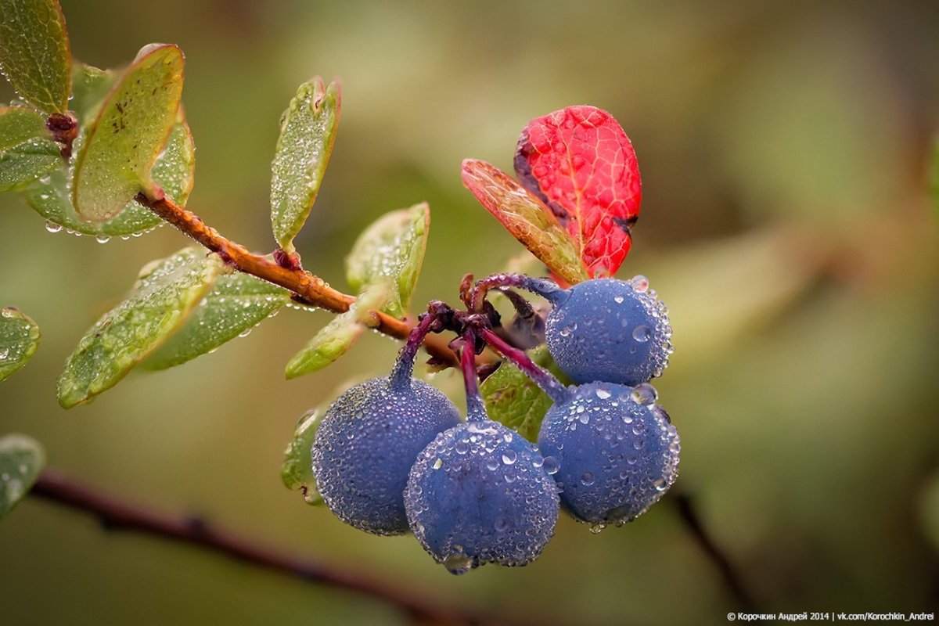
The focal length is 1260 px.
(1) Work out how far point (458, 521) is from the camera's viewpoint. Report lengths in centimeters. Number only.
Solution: 8.2
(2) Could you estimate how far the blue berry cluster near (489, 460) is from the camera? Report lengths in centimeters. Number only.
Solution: 8.2
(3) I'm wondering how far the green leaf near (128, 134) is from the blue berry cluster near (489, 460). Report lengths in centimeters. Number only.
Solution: 3.2
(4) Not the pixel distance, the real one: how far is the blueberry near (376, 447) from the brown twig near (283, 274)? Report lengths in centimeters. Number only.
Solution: 1.6
